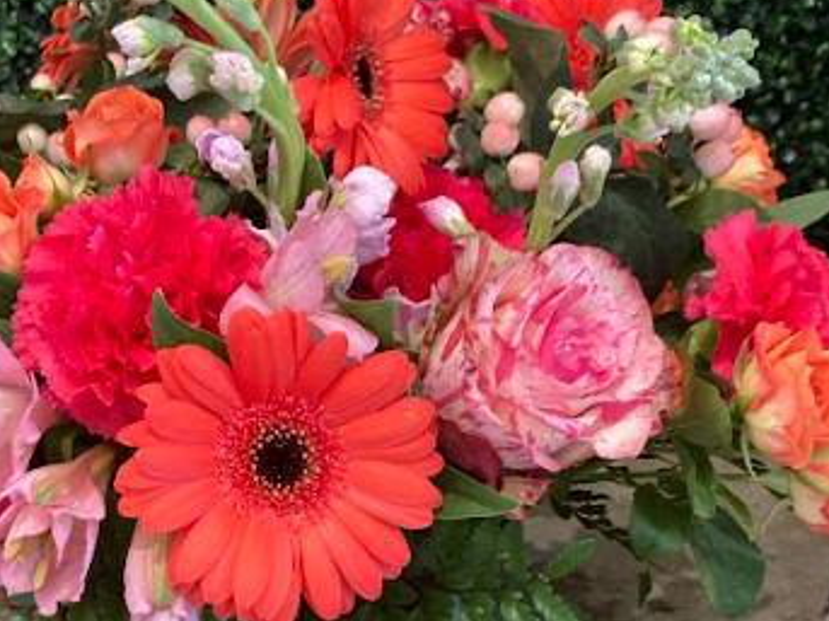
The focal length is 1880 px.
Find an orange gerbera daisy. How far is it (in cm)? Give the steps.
Location: (281, 469)
Endpoints: (124, 467), (438, 469)
Span in the image = √((438 - 124)² + (469 - 467)²) = 314 px
Physical span ≈ 9.0 cm
Distance from the camera = focal length · physical span / span in the image = 1880 · 9.0 / 314 = 53.9 cm
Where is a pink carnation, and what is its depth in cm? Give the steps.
Location: (119, 291)
Endpoints: (47, 387), (194, 189)
Span in the image = √((194 - 47)² + (387 - 189)²) = 247 px
Physical span ≈ 7.1 cm
Distance from the camera = focal length · physical span / span in the image = 1880 · 7.1 / 247 = 54.0 cm
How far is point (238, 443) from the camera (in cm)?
54.5
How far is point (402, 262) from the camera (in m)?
0.593
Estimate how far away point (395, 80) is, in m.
0.610
